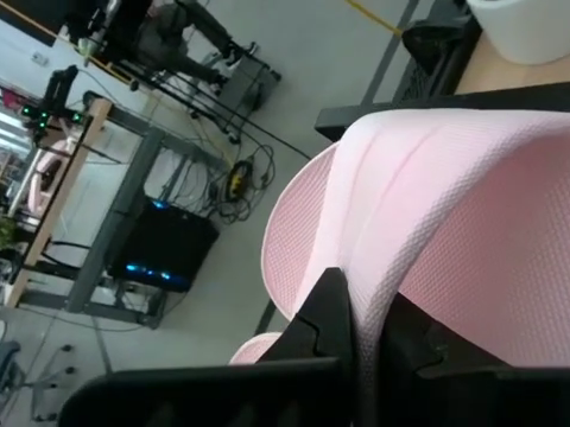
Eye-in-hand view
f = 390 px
Of pixel x=35, y=352 and pixel x=247, y=21, the shallower in depth is pixel x=247, y=21.
The segment joining pixel x=35, y=352 and pixel x=255, y=231 has a length of 11.7 feet.
In camera coordinates, pixel x=102, y=218 has a depth of 7.6 feet.
A straight line from pixel x=102, y=218 to pixel x=51, y=81 would be 3.0 feet long.
Of the two, pixel x=207, y=362 and pixel x=147, y=288, the farther is pixel x=147, y=288.
Relative to the camera, pixel x=51, y=81 sits at a depth of 7.9 feet.
In this image, the depth of pixel x=255, y=231 is roughly 7.0 feet.
